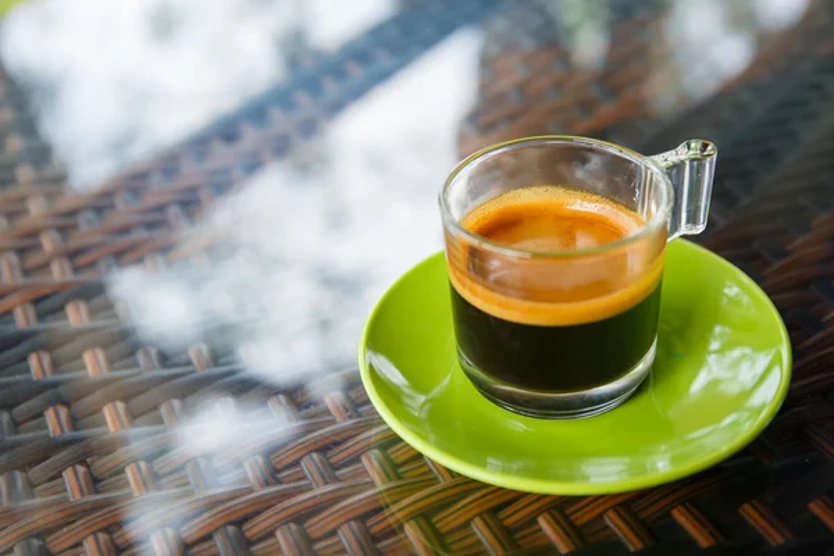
distance from camera to the surface at 188,248 ... 45 cm
the orange crema layer @ 555,275 to the green saucer @ 613,445 straight line ... 5 cm
viewer distance to the surface at 421,355 ... 39 cm
d(the glass coffee cup @ 565,267, the dark coffee layer @ 555,348) ... 3 cm
depth reading for the dark coffee layer @ 555,348 ... 36 cm
camera-to-orange crema layer @ 555,275 distance ... 35 cm
camera range to the glass coffee cup ... 34 cm
